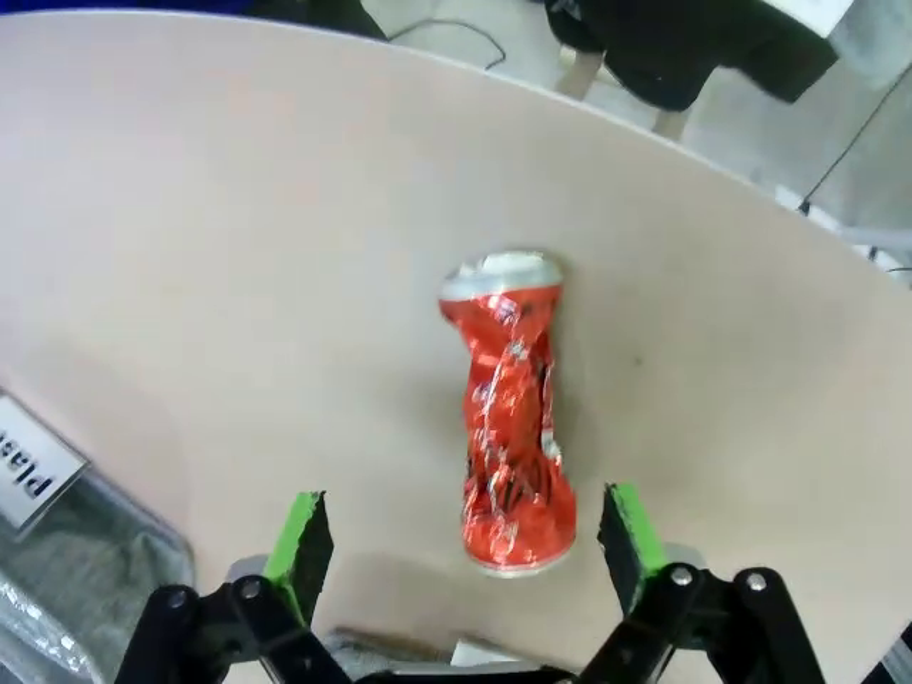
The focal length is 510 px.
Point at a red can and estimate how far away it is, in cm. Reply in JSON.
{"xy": [499, 298], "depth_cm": 17.6}
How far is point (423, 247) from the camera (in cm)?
22.6
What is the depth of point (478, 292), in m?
0.18
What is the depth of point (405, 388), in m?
0.24
